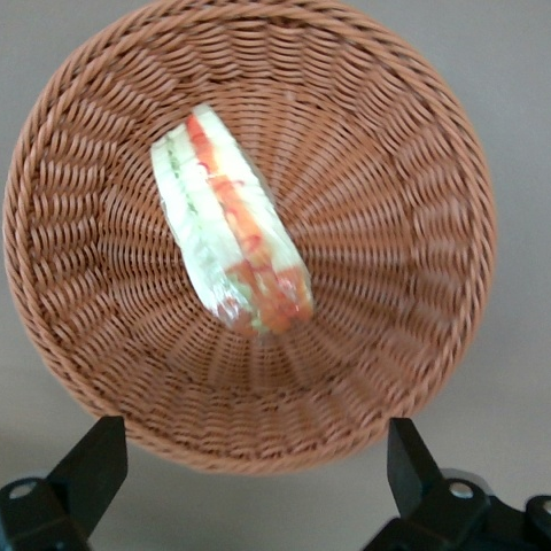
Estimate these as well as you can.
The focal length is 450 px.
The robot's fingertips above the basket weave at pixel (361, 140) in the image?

no

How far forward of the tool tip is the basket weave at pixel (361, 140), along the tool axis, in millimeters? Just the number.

150

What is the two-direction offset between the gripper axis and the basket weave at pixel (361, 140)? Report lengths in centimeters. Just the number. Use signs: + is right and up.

5.7, 12.2

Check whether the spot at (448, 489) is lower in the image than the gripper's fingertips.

yes

